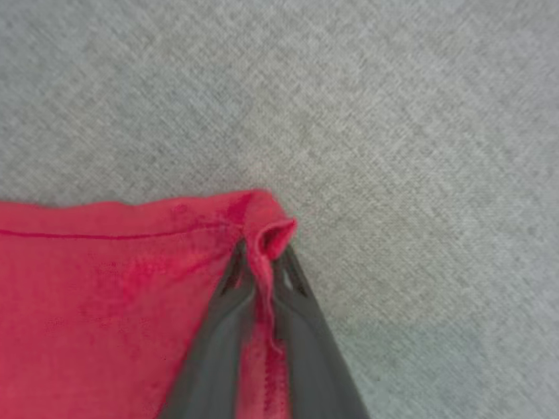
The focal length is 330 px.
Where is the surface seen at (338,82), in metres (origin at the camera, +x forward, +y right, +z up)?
(0.093, 0.016, 0.035)

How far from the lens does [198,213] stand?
0.087 meters

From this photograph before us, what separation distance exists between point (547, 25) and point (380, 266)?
0.089m

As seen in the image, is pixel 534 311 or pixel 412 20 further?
pixel 534 311

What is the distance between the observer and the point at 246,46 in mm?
88

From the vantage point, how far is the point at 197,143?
8.9 cm

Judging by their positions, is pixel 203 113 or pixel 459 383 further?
pixel 459 383

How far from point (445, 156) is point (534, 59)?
41 millimetres

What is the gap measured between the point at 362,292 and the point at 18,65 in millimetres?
117

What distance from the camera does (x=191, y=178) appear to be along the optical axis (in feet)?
0.296

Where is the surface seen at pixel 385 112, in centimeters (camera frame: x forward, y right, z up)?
(9.6, 3.0, 2.8)

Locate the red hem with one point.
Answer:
(270,233)

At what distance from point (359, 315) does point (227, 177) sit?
59mm

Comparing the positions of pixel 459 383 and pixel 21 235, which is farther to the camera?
pixel 459 383

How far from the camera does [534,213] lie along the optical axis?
110 mm

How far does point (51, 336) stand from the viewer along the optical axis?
0.274 ft

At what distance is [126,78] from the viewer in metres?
0.084

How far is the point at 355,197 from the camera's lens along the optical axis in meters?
0.098
